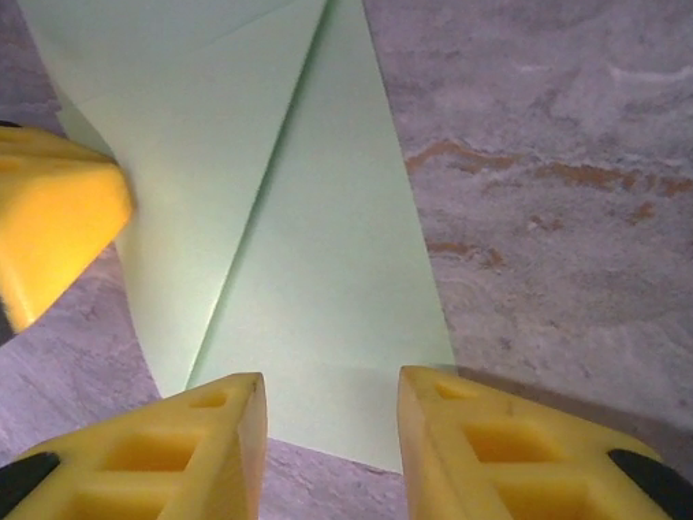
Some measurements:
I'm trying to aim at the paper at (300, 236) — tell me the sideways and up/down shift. 0.6 centimeters to the left, 1.8 centimeters up
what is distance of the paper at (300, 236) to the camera about 10.8 centimeters
